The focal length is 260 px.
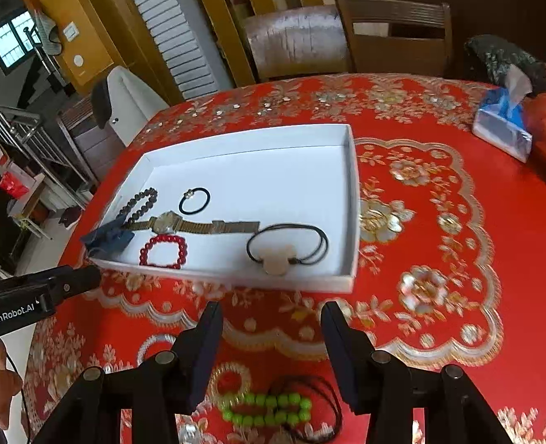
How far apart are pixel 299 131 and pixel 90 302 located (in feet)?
1.216

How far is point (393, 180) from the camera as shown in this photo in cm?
27.1

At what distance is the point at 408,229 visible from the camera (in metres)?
0.230

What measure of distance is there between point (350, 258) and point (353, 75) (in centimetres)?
43.8

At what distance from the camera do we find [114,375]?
0.065m

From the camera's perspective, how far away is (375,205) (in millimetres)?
256

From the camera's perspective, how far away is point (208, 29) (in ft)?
2.922

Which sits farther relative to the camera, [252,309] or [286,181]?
[286,181]

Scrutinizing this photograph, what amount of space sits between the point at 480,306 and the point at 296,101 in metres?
0.424

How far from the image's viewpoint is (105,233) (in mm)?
275

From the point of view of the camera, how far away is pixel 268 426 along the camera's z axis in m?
0.154

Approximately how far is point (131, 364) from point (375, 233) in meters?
0.289

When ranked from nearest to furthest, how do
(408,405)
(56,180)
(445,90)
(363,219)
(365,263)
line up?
1. (408,405)
2. (365,263)
3. (363,219)
4. (445,90)
5. (56,180)

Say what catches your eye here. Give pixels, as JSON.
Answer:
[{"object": "black cord necklace", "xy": [318, 413]}, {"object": "green bead bracelet", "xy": [265, 409]}]

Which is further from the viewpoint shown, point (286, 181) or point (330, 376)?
point (286, 181)

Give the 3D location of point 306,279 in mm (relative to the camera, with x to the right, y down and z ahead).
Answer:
(27, 45, 198)

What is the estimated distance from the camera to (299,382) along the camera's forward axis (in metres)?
0.173

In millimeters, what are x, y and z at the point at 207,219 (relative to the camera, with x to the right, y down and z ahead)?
(-78, -4, 298)
